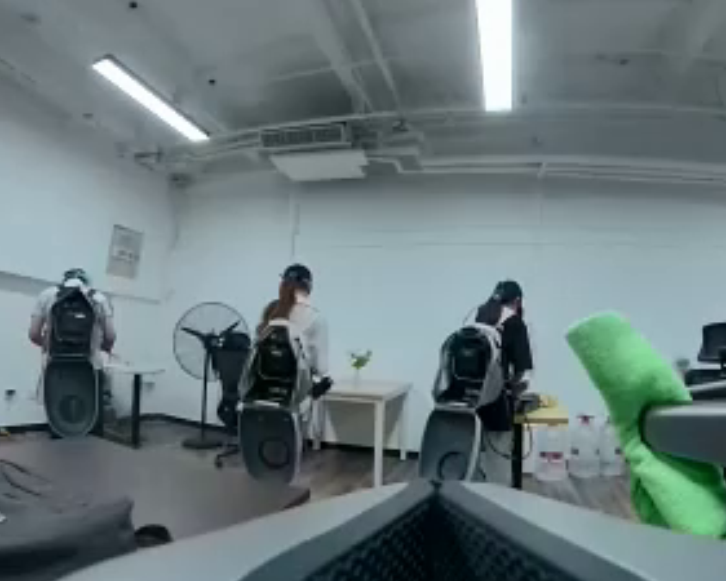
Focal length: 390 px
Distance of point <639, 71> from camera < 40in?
no
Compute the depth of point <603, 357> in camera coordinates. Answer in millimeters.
The depth is 180mm.
